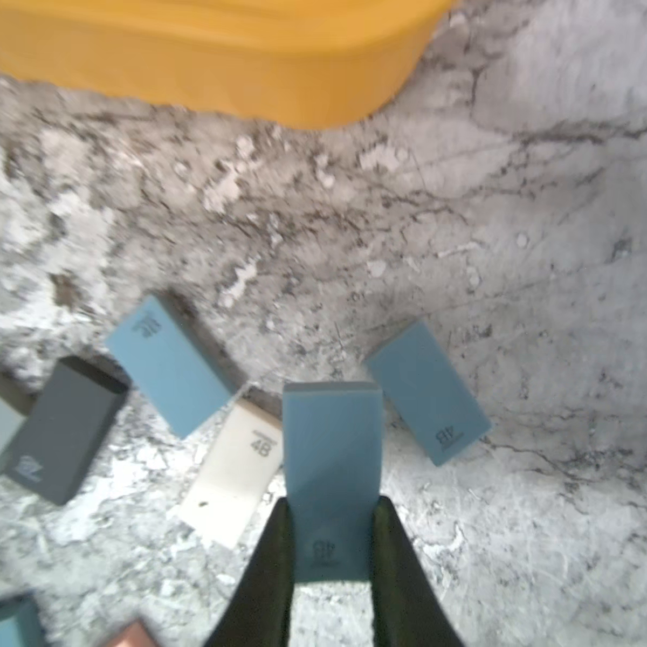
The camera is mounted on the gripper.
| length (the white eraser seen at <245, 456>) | 4.8 cm |
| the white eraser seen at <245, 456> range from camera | 13.1 cm |
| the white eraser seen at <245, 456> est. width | 2.4 cm |
